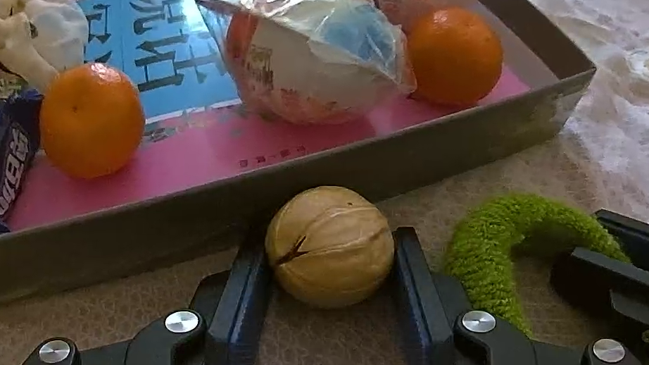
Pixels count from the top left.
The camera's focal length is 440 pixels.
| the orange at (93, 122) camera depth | 5 inches. |
